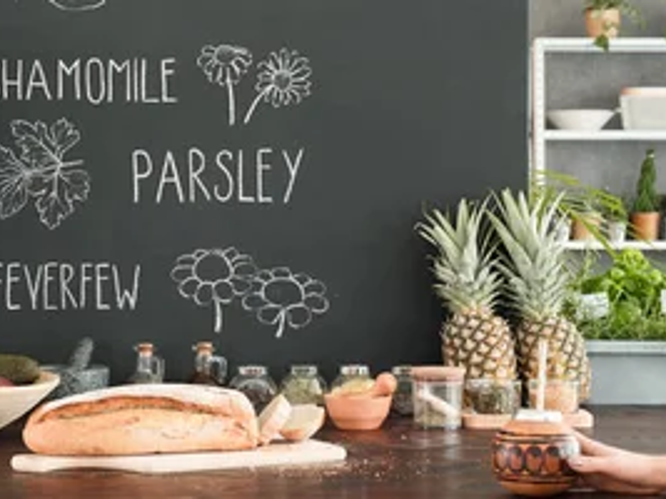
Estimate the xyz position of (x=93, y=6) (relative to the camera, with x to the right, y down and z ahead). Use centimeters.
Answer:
(-52, -53, 404)

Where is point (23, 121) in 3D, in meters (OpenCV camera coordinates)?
(-0.67, -0.28, 4.04)

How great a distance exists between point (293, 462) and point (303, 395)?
0.61 meters

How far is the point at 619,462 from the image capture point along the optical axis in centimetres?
291

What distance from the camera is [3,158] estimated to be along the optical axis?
4.04 metres

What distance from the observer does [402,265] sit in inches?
162

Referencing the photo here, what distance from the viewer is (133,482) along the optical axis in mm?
3061

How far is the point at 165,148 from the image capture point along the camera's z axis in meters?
4.07

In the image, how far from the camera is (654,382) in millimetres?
4237

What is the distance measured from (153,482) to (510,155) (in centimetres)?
140

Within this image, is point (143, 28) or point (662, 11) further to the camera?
point (662, 11)

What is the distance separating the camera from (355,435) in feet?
12.0

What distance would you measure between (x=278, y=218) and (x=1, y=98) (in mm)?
658

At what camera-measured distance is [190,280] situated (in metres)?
4.09

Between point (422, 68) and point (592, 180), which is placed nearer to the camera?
point (422, 68)

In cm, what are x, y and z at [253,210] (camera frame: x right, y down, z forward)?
(-18, -8, 409)

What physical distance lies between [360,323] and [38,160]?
791 millimetres

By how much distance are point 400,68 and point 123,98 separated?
24.0 inches

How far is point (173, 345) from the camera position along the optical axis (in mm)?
4088

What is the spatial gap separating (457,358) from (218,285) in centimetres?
56
